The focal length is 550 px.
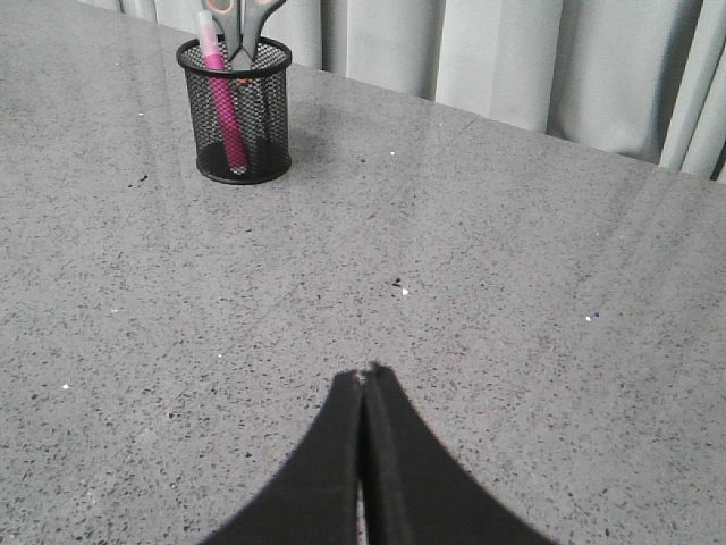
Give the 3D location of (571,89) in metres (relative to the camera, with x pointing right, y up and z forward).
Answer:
(0.219, 0.184, 0.601)

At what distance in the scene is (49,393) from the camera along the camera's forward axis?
0.975 ft

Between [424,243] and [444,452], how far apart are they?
0.35m

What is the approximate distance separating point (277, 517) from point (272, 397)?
0.25m

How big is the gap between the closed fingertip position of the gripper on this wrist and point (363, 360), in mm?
214

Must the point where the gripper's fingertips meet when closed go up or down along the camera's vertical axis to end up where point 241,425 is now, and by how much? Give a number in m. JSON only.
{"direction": "down", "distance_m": 0.054}

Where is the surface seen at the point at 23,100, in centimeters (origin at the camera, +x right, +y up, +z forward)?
(-35.1, 16.3, 57.2)

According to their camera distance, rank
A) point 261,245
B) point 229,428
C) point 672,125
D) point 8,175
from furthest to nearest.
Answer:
1. point 672,125
2. point 8,175
3. point 261,245
4. point 229,428

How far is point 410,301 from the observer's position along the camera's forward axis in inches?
14.66

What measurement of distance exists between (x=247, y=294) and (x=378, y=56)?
0.40 meters

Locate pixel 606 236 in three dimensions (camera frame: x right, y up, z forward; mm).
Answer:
(192, 19, 448)

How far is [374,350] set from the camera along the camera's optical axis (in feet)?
1.10

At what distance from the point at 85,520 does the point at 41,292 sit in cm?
16.6

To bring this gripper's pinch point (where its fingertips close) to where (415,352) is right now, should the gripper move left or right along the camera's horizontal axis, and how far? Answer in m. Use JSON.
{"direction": "right", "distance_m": 0.029}

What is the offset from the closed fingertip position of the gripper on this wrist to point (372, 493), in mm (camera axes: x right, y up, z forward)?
(0, -5, -30)

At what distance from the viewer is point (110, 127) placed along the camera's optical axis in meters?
0.54

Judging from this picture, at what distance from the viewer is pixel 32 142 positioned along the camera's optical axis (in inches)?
19.90

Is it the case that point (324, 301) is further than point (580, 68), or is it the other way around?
point (580, 68)

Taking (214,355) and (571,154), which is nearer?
(214,355)

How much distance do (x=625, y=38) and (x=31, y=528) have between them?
0.60m

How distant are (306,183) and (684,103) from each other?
1.202 ft

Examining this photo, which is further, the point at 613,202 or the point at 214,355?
the point at 613,202

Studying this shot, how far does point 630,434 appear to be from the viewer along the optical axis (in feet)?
0.99

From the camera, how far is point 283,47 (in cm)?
46.4

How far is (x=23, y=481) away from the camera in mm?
259

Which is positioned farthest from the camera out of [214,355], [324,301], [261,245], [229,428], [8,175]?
[8,175]

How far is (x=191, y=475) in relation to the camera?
267mm
